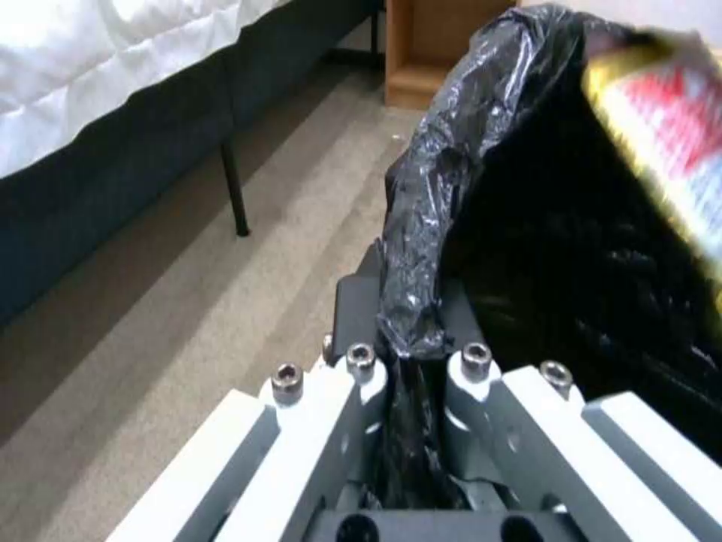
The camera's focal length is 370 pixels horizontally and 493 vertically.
**Question:** If I'm looking through this camera, how far away is the black bag seen at column 451, row 165 in millimeters?
**Answer:** 109 mm

**Question:** If I'm looking through this camera, how far away is the spot at column 81, row 487 in millimeters?
**Answer:** 488 mm

**Question:** Estimate how far from the lens the spot at column 681, row 178 is. (in millimeters)
**Answer:** 118 mm

**Question:** Are the camera and the spot at column 350, row 324 more than 40 mm apart? Answer yes or no.
**Answer:** yes

**Question:** Relative to the camera, is the spot at column 35, row 35 nearer than the spot at column 32, row 394? Answer yes or no.
**Answer:** yes

**Question:** Could you work out the distance between the spot at column 559, row 49 and the black bag seen at column 451, row 165 in millimeters?
**Answer:** 54 mm

